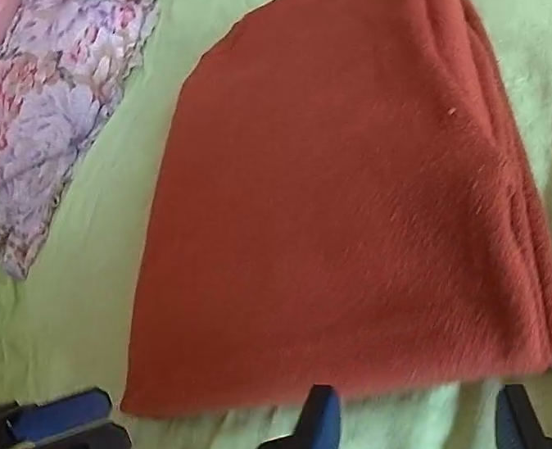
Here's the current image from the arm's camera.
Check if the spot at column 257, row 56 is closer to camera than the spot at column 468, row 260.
no
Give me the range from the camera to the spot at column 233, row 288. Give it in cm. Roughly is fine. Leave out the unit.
24
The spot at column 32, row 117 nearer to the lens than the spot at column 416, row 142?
no
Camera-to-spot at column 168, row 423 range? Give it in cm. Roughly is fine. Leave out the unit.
28
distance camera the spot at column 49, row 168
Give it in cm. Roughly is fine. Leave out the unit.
65
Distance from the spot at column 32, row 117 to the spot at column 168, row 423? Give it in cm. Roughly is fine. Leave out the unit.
51
